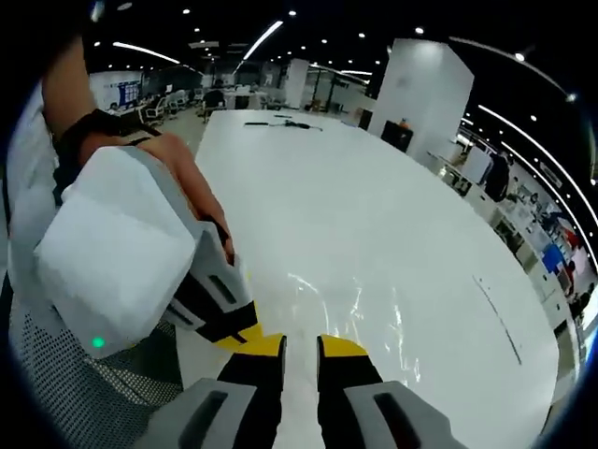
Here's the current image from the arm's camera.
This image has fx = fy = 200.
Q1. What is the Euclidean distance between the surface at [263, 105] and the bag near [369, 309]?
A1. Roughly 4.448 meters in a straight line.

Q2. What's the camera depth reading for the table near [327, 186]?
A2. Somewhere near 0.446 meters.

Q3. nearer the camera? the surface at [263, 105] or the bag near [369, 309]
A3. Going with the bag near [369, 309].

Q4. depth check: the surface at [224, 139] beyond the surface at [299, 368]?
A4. yep

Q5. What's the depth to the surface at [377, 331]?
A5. 0.212 meters from the camera.

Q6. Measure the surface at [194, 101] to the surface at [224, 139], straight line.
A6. Just about 4.932 meters.

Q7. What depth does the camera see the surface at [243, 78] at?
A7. Estimated at 3.472 meters.

